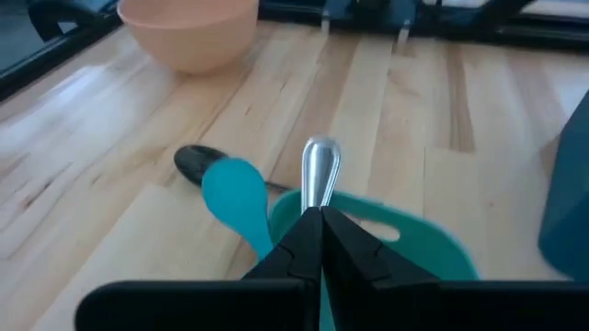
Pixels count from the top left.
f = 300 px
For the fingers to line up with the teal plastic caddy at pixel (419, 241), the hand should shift 2.2 in right.
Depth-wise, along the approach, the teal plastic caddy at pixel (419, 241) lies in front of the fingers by 1.6 in.
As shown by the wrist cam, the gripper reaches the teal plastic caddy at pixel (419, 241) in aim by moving down.
